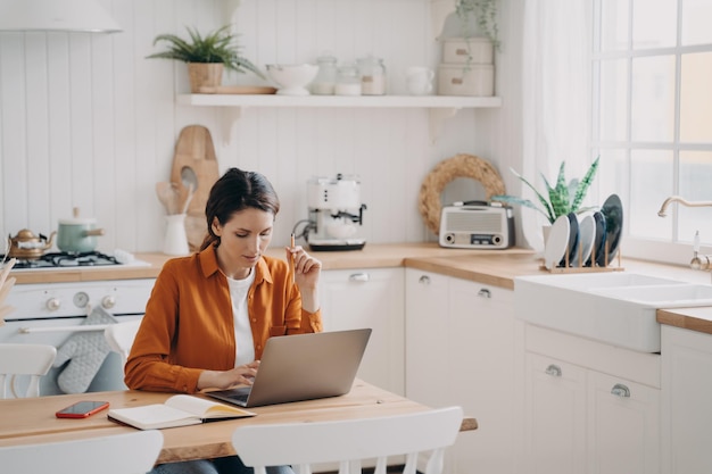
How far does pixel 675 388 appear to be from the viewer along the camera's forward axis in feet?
9.57

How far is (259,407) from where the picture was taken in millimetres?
2457

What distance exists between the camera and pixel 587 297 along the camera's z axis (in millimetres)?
3215

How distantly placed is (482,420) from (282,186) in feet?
4.73

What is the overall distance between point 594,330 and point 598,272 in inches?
28.0

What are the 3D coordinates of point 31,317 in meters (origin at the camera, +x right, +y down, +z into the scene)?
(-1.17, 0.29, 3.91)

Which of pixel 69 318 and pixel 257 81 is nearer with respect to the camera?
pixel 69 318

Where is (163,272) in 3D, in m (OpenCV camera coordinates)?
(-0.50, 0.09, 2.80)

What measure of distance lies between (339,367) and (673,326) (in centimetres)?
99

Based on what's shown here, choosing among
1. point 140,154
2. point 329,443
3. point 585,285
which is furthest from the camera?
point 140,154

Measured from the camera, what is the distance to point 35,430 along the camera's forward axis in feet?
7.39

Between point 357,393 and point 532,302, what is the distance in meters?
1.10

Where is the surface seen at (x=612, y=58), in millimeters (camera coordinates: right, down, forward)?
(1036, -721, 4402)

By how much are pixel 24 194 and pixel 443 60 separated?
194 centimetres

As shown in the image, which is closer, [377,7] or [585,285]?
[585,285]

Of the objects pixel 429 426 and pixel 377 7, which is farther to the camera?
pixel 377 7

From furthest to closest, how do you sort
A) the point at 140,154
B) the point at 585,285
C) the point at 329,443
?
the point at 140,154 → the point at 585,285 → the point at 329,443

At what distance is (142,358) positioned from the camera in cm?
268

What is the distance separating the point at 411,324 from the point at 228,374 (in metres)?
1.92

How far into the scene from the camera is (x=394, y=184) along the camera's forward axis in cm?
502

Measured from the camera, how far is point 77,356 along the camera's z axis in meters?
3.91

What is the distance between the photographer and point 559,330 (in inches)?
134

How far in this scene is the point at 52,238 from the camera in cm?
429
